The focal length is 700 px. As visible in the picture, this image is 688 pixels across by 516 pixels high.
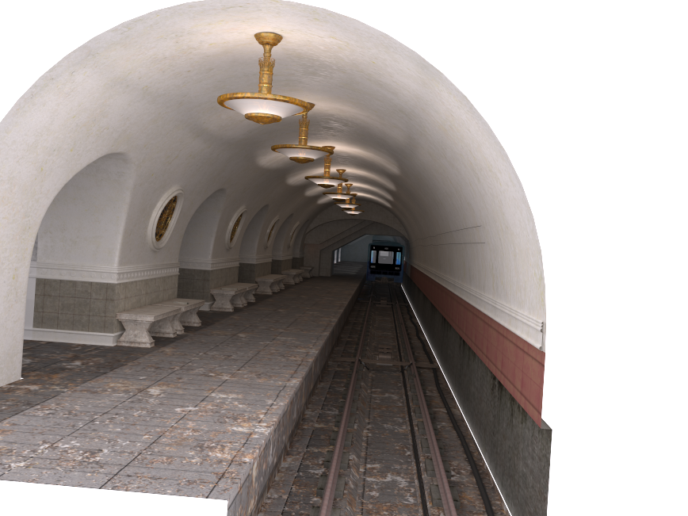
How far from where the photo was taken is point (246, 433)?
259 inches

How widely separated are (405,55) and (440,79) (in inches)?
16.3

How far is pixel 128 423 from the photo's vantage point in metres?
6.63

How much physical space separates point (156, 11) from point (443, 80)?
2734mm

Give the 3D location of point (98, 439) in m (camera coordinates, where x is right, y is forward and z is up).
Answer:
(-2.11, 6.07, -1.56)

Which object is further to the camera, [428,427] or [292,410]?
[428,427]

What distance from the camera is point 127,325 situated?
11.0 metres

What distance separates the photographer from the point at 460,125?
24.0 feet

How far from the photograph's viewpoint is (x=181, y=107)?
9548 mm

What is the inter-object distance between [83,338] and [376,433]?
4827 millimetres

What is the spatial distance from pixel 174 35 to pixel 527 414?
5.33 meters

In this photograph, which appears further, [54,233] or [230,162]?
[230,162]

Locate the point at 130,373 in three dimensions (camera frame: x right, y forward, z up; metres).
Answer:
(-2.70, 8.91, -1.46)

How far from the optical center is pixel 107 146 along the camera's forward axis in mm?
8844

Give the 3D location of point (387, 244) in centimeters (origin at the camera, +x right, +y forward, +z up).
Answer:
(256, 4173, 80)

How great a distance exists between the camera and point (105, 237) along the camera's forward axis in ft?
35.7

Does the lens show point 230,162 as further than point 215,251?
No

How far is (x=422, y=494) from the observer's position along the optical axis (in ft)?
27.8

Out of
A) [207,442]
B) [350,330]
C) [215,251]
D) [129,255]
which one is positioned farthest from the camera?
[350,330]

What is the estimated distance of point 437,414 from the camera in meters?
12.2

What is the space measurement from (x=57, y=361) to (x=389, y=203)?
20.6 meters

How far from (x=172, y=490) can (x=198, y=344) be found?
265 inches

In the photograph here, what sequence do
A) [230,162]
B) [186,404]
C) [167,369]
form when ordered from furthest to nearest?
[230,162] > [167,369] > [186,404]
